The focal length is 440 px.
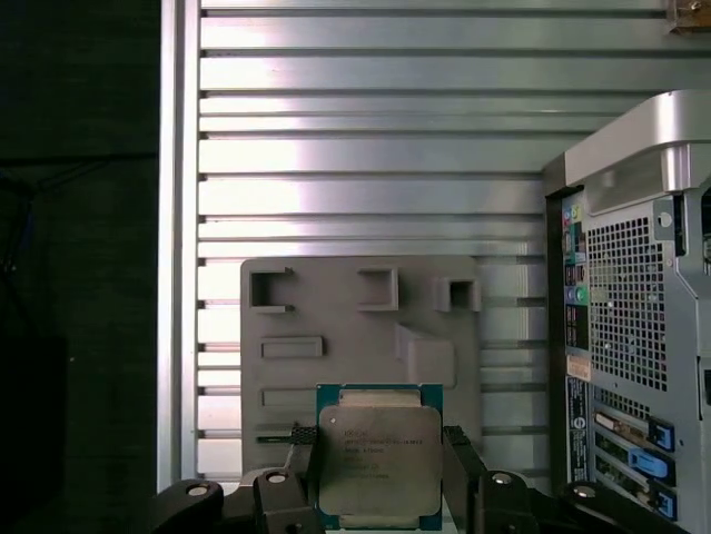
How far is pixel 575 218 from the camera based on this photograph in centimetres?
37.5

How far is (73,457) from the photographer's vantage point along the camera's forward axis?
1.20 metres

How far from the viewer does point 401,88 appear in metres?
0.42

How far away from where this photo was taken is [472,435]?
0.40 m

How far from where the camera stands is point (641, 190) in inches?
11.34

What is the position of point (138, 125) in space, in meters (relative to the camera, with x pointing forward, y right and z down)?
(1.262, -0.624, -0.409)

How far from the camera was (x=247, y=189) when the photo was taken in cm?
41.6

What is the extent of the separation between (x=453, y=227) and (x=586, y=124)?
16.4 centimetres

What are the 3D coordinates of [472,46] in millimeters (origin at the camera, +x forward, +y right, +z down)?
(426, 113, -213)

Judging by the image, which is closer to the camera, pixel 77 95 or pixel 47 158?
pixel 47 158

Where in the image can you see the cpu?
(379, 458)

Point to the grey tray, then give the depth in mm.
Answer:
(366,335), 403 mm

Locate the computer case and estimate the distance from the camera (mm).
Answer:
(622, 368), 313 mm

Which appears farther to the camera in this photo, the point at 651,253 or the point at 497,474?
the point at 651,253

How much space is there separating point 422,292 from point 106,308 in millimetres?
1128

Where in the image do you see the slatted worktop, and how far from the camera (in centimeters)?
[366, 146], 41.9 centimeters

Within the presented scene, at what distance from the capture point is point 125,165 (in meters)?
1.26

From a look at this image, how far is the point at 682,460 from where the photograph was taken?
0.835ft

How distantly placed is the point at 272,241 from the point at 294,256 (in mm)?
25

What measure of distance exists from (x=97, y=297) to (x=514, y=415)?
1.21m

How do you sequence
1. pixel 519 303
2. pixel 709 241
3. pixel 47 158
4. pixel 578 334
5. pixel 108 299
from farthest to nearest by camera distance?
pixel 108 299 → pixel 47 158 → pixel 519 303 → pixel 578 334 → pixel 709 241
